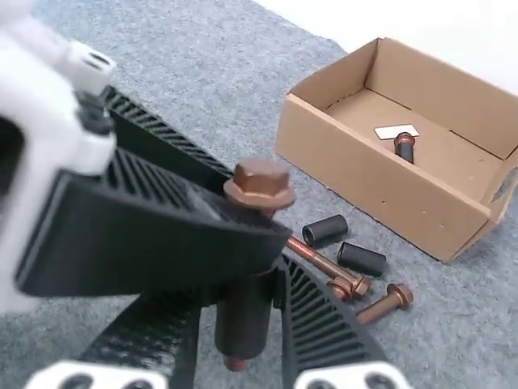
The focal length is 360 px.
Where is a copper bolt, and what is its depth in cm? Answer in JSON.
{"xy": [400, 297], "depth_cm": 26.8}
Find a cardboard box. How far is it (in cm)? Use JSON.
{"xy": [435, 202], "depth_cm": 27.4}
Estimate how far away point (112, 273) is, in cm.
7.1
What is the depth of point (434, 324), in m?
0.27
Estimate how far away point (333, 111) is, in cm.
41.9
